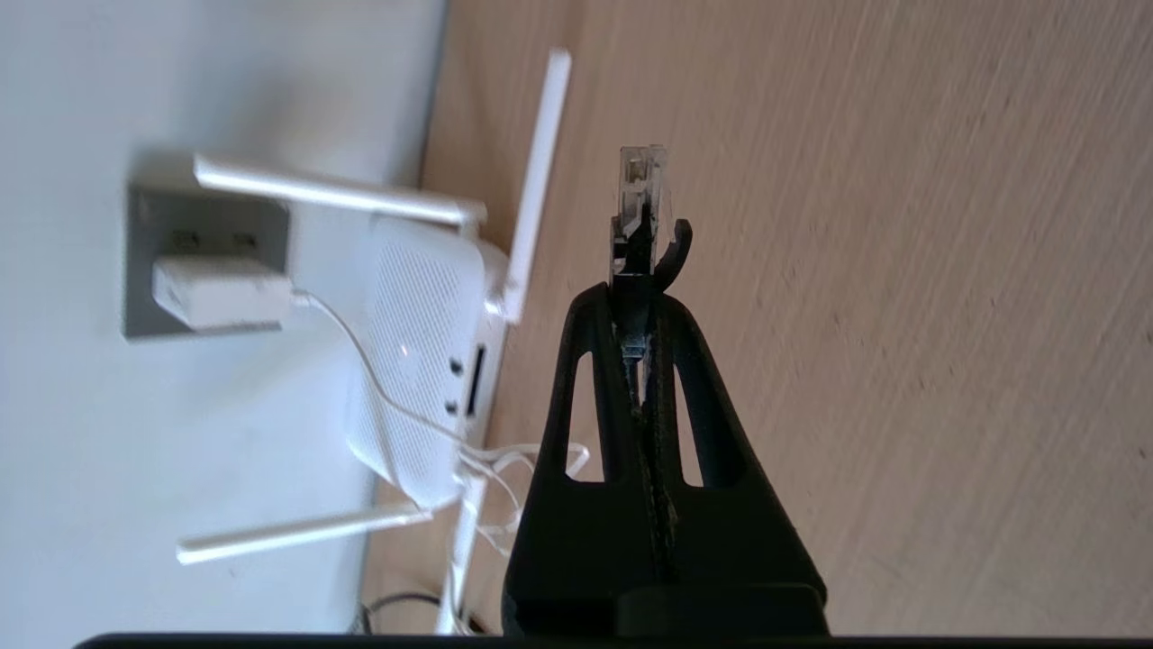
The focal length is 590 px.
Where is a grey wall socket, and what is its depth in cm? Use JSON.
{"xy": [144, 269], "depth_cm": 32.5}
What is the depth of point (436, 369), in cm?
41.1
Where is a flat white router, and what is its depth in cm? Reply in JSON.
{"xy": [411, 361], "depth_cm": 42.2}
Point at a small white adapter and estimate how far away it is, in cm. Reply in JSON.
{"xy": [221, 292], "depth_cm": 32.7}
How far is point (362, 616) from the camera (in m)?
0.546
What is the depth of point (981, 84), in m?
0.241
